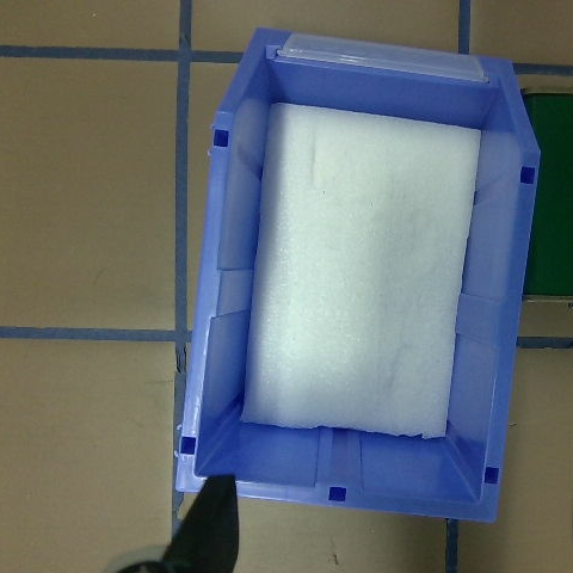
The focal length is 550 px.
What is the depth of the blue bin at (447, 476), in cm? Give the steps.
True span ≈ 32.9 cm
Edge pixels: (336, 505), (386, 47)
Span in the image = √((386 − 336)² + (505 − 47)²) = 461 px
Distance = focal length × true span ÷ span in the image = 550 × 32.9 ÷ 461 = 39.3 cm
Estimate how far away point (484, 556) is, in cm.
49.0
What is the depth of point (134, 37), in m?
0.469
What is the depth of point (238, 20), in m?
0.473
